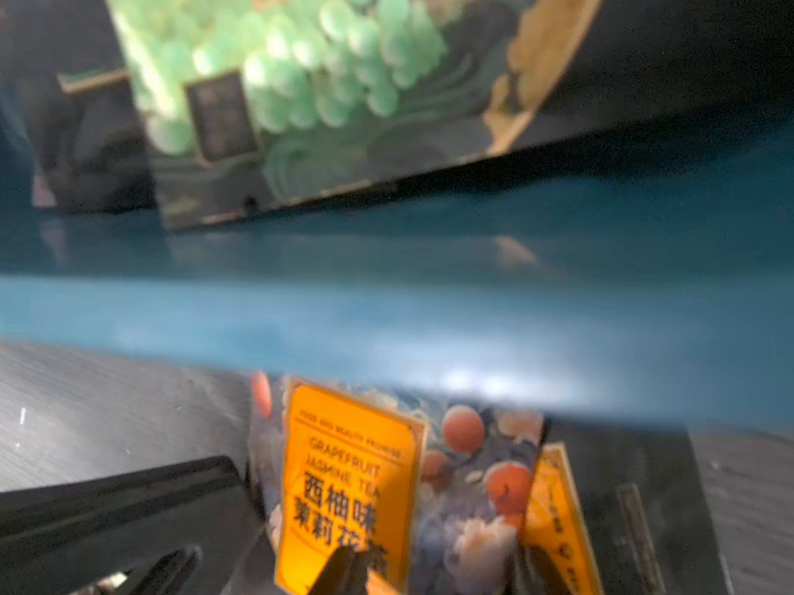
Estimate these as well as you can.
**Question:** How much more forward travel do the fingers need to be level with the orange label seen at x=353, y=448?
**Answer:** 1.0cm

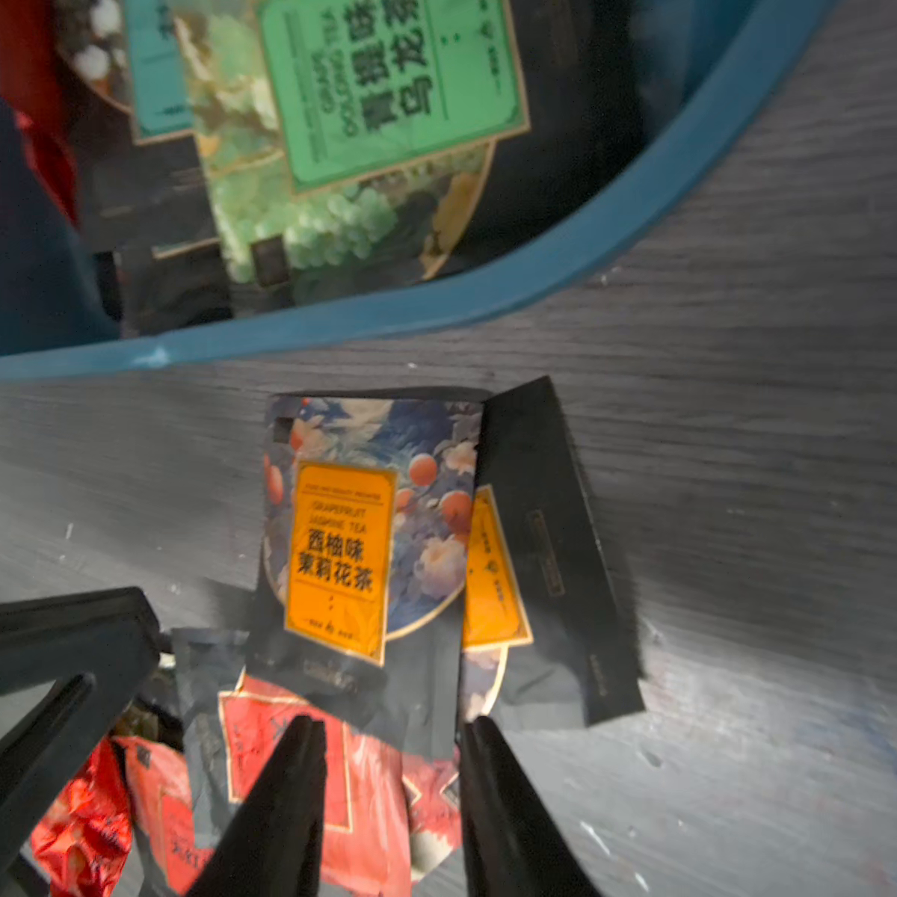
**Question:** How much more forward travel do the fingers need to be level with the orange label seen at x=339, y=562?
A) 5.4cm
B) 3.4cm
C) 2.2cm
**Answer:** A) 5.4cm

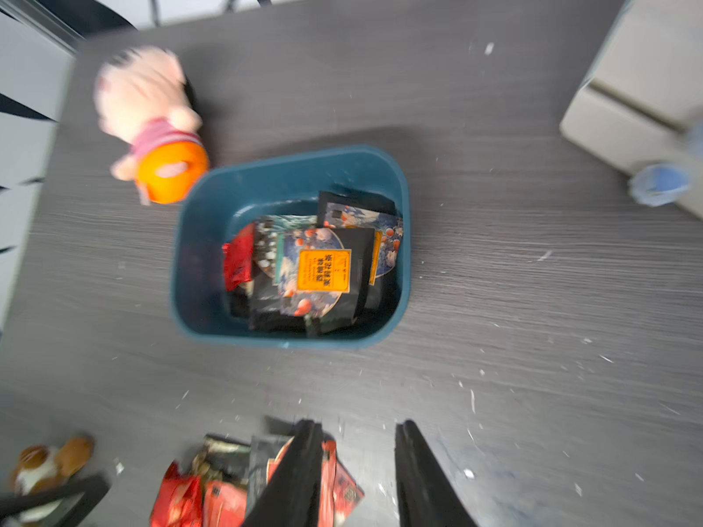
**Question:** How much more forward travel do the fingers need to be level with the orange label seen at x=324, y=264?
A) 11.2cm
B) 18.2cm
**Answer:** B) 18.2cm

